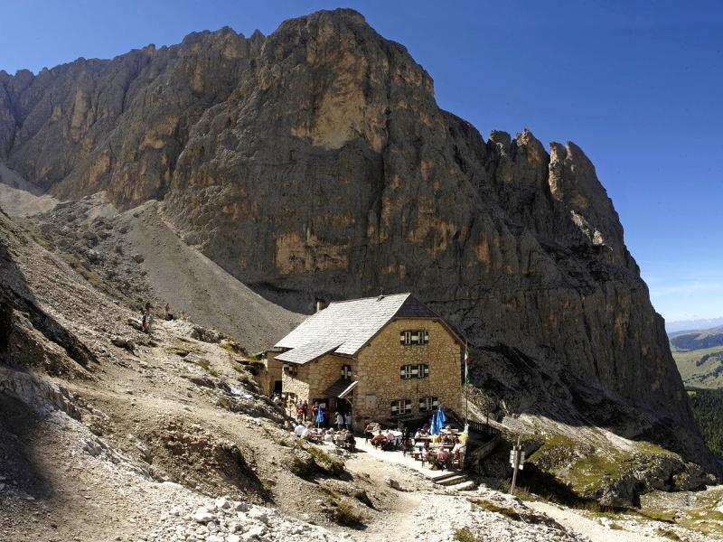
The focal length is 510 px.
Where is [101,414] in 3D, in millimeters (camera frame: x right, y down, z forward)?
(-6598, 3637, 12961)

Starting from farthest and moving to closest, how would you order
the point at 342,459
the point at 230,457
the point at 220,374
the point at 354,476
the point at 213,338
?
the point at 213,338 → the point at 220,374 → the point at 342,459 → the point at 354,476 → the point at 230,457

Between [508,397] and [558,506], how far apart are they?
2320 inches

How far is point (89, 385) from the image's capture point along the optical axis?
51.5 ft

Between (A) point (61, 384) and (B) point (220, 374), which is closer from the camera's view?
(A) point (61, 384)

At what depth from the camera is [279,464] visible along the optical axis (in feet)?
48.6

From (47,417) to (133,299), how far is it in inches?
2731

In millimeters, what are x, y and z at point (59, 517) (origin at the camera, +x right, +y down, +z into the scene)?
(-4798, 3909, 8102)

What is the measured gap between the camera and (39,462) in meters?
9.33

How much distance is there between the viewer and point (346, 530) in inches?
484

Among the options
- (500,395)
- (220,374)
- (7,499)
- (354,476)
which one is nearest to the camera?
(7,499)

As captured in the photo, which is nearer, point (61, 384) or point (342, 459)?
point (61, 384)

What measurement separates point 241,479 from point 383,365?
20547 millimetres

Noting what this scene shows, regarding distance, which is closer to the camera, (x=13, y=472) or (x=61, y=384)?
(x=13, y=472)

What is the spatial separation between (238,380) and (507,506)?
1865 cm

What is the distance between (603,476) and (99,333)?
28.4 meters

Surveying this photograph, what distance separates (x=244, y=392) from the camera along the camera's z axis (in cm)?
2734

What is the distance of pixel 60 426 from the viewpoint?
10.6 metres

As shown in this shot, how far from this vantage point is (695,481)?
37062mm

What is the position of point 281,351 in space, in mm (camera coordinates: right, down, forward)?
(-6527, 6601, 41656)

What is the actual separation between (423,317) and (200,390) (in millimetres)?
16821

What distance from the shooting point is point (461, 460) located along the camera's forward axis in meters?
24.2

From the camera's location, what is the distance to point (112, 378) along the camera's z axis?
18.6 meters
